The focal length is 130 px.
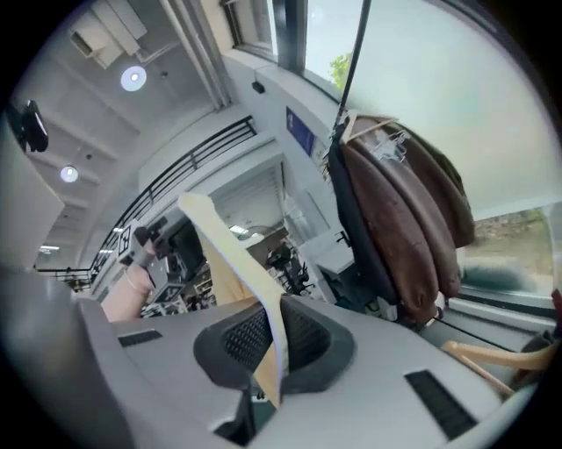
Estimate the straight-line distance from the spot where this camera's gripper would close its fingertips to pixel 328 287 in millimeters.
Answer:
1698

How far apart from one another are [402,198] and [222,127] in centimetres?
330.1

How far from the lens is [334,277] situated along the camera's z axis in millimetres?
1099

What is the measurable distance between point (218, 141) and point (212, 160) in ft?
2.47

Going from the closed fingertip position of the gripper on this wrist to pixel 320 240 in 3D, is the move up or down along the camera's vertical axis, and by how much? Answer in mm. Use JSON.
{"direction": "down", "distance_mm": 101}

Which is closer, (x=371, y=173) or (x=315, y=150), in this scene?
(x=371, y=173)

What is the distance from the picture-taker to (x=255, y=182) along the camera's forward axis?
2.81 metres

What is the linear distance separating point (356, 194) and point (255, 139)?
2.00m

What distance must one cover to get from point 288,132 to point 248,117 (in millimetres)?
1696

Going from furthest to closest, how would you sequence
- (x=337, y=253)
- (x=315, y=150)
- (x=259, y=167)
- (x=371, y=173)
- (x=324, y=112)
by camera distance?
(x=259, y=167) → (x=337, y=253) → (x=315, y=150) → (x=324, y=112) → (x=371, y=173)

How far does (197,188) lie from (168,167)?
130.1 cm

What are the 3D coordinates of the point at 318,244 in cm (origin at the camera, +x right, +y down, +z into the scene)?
(45.8, 19.8, 165.6)

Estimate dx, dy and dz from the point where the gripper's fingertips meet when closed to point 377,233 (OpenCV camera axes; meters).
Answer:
(0.337, -0.036, 0.301)

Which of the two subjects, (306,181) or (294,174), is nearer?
(306,181)

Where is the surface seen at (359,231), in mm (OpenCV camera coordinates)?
(292, 9, 462)

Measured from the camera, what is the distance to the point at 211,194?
6.285 ft

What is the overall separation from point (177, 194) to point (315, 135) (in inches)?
86.39

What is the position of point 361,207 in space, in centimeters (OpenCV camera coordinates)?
(28.6, -7.8, 43.8)

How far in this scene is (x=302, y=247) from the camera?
1676 mm

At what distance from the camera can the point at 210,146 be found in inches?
87.09

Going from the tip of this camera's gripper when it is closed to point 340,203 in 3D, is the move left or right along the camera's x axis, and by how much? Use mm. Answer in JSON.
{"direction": "right", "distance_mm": 255}

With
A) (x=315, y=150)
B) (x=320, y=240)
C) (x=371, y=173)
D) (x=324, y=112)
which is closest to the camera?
(x=371, y=173)

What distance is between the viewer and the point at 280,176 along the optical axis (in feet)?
8.87

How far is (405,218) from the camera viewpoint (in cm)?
33.6

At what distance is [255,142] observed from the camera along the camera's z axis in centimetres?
182.5

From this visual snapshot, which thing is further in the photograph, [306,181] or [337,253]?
[306,181]

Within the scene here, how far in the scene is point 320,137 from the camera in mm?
867
